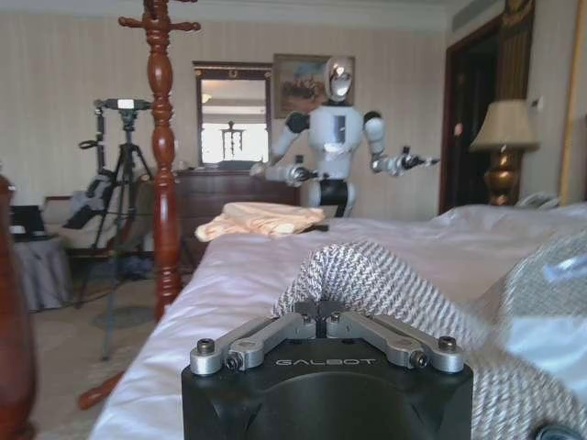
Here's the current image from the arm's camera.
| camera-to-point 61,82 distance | 3.27 m |
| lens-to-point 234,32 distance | 3.40 m |
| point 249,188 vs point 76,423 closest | point 76,423 |
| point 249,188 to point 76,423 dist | 2.24 m |
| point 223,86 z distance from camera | 3.40 m |
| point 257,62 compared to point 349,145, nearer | point 349,145 |
